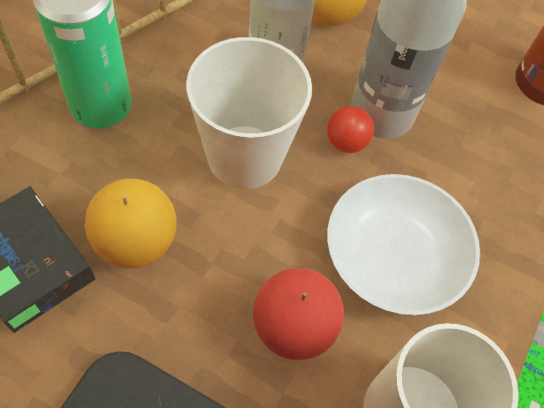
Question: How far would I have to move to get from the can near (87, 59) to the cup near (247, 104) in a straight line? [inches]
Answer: 5.3 inches

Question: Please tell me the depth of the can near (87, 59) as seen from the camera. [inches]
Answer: 18.7 inches

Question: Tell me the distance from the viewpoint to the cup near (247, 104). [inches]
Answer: 21.3 inches

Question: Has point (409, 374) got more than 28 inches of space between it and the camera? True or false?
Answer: false

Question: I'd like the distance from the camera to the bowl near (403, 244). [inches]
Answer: 20.5 inches

